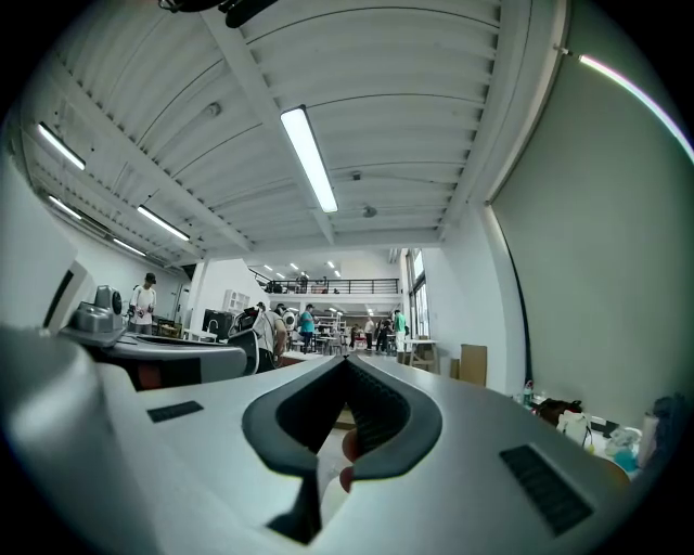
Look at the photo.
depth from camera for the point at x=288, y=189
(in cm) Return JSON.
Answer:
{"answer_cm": 192.3}
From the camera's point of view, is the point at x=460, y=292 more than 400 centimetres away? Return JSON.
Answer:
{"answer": false}
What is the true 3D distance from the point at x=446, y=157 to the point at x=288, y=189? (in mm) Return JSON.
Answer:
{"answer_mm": 1905}
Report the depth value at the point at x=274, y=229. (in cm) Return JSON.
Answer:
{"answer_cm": 281.6}
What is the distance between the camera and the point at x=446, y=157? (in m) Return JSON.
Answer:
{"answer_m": 1.357}
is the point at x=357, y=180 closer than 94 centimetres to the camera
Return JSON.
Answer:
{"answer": false}
